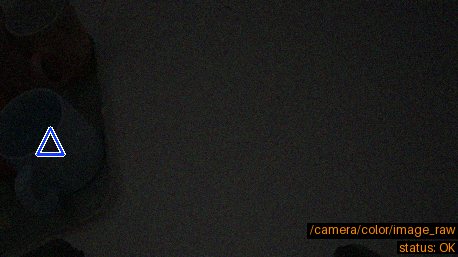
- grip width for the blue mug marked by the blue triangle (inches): 4
